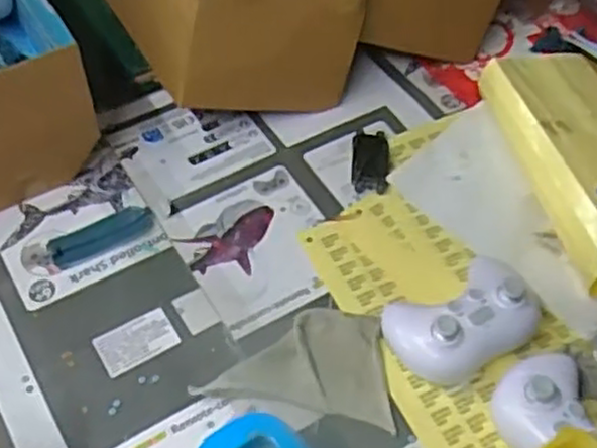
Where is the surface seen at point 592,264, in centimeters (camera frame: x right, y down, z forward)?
(22.5, 3.1, 54.6)

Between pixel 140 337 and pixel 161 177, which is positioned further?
pixel 161 177

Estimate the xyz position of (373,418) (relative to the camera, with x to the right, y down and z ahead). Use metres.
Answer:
(0.052, 0.133, 0.493)

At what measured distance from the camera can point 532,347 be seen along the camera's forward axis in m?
0.530

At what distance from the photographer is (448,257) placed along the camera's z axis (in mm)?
580

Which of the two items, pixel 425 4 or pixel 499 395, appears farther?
pixel 425 4

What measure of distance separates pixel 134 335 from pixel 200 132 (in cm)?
21.8

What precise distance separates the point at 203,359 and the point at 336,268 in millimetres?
127

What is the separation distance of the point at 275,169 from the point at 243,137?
0.051 metres

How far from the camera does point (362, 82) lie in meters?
0.711

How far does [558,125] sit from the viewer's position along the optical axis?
1.938 feet

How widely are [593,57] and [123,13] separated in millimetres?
480

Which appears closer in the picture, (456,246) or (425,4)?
(456,246)

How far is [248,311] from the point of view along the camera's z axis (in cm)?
54.9

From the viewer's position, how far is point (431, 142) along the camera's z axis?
0.653 metres

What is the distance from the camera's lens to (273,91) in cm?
64.2

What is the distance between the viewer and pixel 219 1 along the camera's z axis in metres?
0.582

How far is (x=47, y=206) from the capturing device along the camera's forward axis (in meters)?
0.611

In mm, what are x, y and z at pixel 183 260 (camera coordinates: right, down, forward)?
(-92, 29, 576)

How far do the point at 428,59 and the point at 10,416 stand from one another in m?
0.509

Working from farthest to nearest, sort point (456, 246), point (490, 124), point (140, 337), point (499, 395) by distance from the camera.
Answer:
point (490, 124), point (456, 246), point (140, 337), point (499, 395)

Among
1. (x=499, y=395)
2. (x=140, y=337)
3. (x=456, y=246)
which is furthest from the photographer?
(x=456, y=246)
